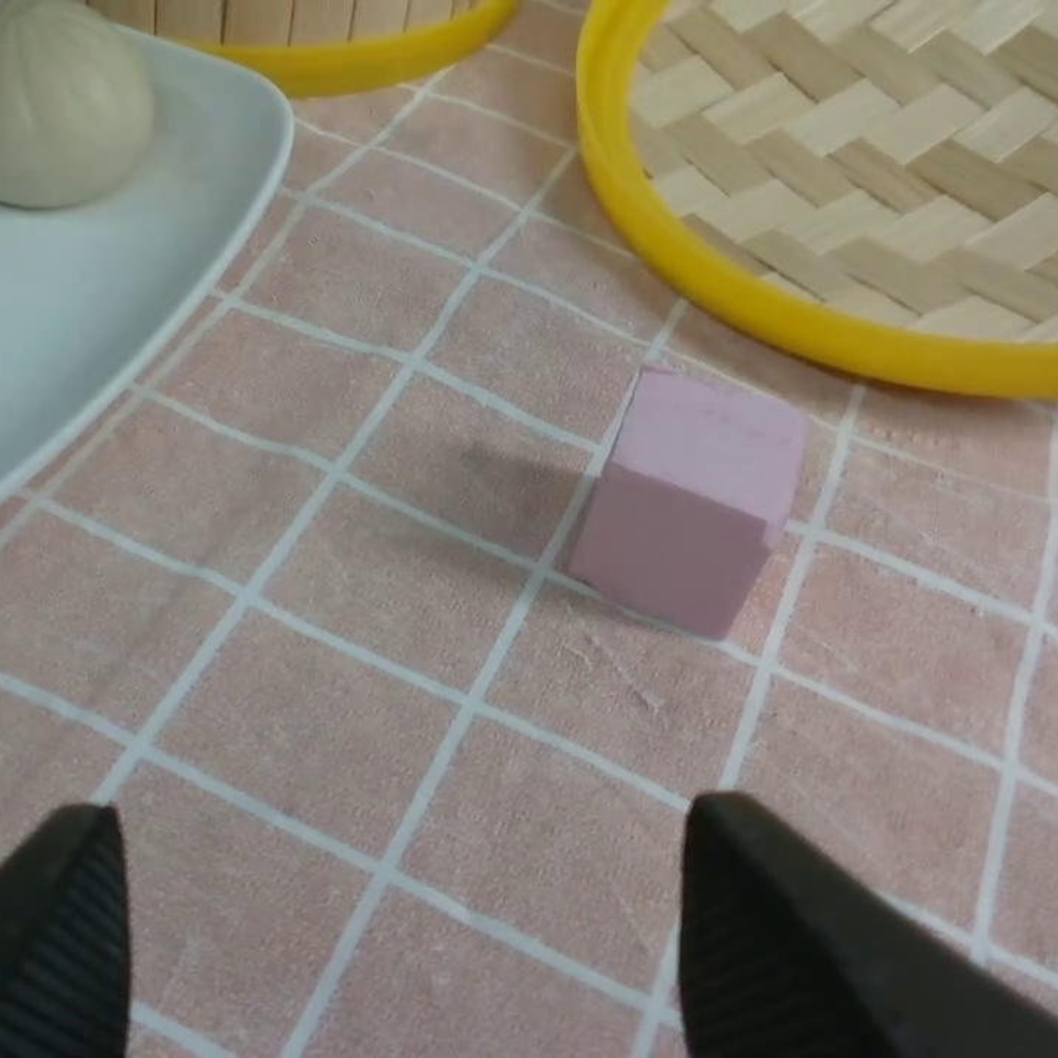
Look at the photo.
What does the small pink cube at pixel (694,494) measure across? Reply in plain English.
That'd be about 3.4 cm.
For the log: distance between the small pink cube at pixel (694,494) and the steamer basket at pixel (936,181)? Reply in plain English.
About 18.3 cm, straight-line.
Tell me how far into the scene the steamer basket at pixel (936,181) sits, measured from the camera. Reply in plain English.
About 37.0 cm from the camera.
